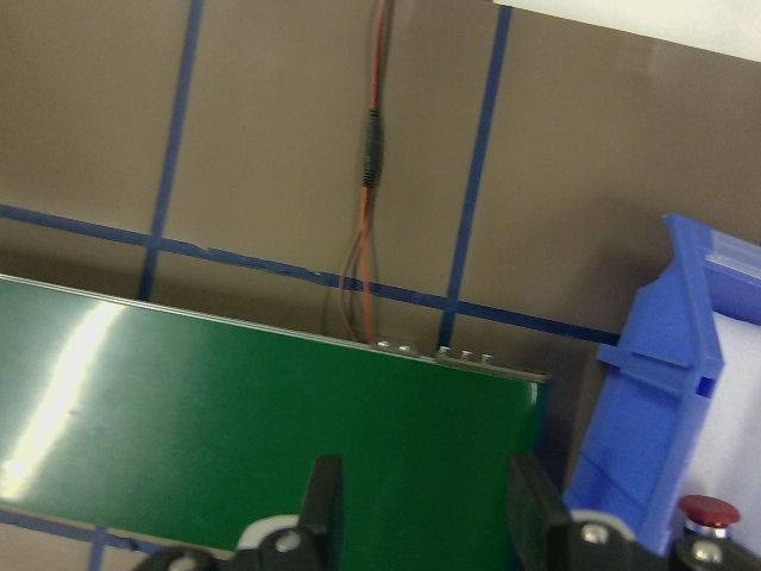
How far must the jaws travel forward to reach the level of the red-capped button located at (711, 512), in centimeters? About 21.8 cm, forward only.
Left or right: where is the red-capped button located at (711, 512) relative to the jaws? Hmm, right.
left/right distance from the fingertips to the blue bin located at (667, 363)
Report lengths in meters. From here, 0.163 m right.
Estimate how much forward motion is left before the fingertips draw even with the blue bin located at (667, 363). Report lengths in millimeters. About 179 mm along the axis.
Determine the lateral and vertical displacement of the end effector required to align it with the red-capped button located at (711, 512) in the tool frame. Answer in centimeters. The gripper should go 22.1 cm right and 12.4 cm down.
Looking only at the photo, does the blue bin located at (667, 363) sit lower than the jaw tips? No.
